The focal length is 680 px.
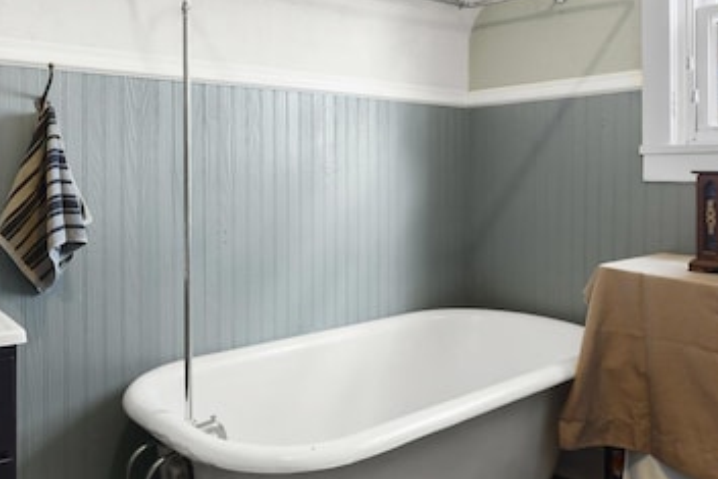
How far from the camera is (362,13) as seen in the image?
2.61 meters

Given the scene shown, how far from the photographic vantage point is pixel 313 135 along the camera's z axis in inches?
97.9

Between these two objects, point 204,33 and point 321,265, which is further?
point 321,265

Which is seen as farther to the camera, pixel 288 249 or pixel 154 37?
pixel 288 249

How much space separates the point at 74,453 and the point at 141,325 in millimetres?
405

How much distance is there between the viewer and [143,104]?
6.61 ft

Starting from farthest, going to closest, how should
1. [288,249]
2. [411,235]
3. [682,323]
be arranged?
[411,235]
[288,249]
[682,323]

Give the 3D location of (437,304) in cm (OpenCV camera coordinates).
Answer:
(34, 29, 305)

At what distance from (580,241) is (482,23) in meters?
1.05

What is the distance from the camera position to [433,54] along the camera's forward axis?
9.51 feet

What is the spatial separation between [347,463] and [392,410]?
112cm

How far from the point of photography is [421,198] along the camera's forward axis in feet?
9.60

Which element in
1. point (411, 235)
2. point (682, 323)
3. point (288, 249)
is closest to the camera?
point (682, 323)

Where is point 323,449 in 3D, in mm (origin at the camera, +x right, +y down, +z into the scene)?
(-80, 455, 1487)

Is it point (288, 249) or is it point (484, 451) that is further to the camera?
point (288, 249)

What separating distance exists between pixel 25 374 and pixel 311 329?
103 centimetres

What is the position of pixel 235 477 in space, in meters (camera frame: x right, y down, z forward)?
(-0.28, 0.54, 1.55)

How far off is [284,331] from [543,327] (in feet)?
3.20

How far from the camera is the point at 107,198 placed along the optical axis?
195 cm

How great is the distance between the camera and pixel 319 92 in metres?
2.49

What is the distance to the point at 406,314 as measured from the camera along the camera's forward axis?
2.78m

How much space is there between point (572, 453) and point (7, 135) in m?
2.27

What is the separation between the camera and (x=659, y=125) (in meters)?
2.40
